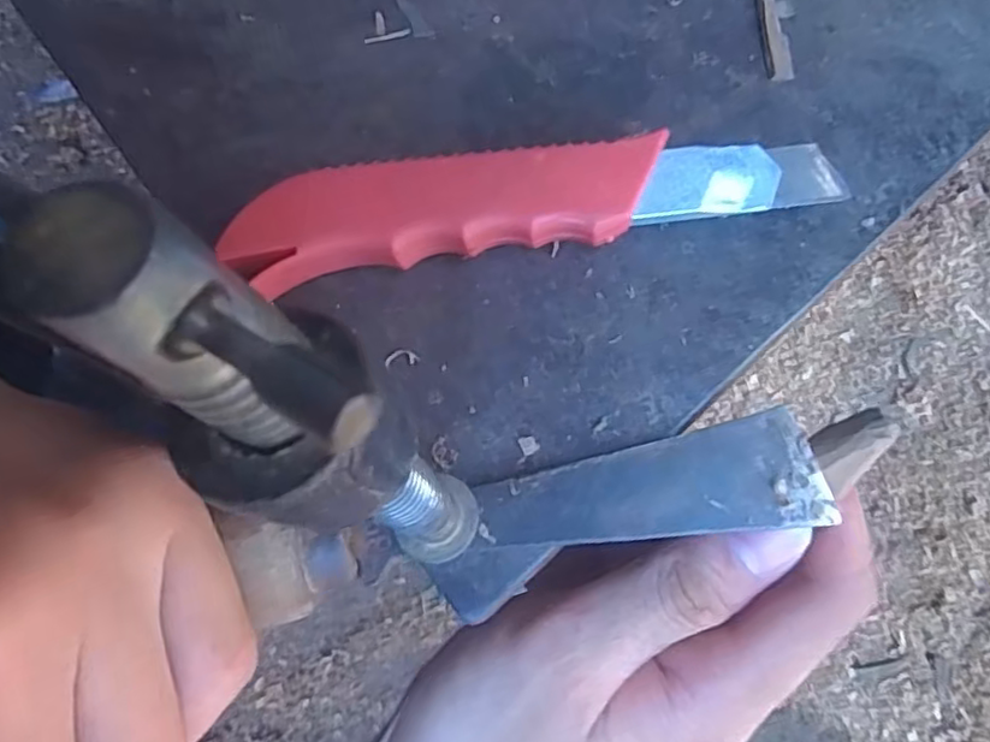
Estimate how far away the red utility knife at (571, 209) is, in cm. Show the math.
Opposite edges: (218, 248), (817, 147)
Actual size parallel to the image plane ≈ 15.8 cm
Size in the image = √((817 - 218)² + (248 - 147)²) = 607 px
Focal length ≈ 730 px
Distance = focal length × actual size / size in the image = 730 × 15.8 / 607 = 19.0 cm
